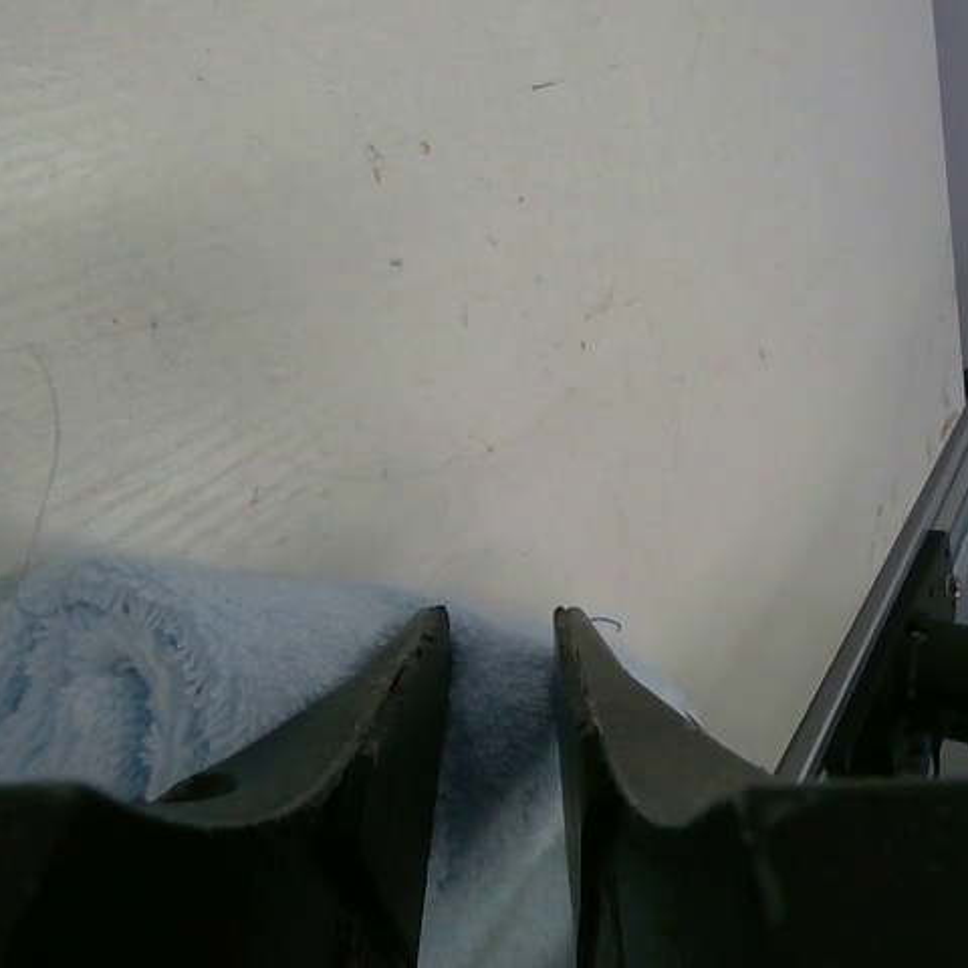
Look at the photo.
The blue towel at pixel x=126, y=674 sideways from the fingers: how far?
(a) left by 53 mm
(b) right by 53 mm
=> a
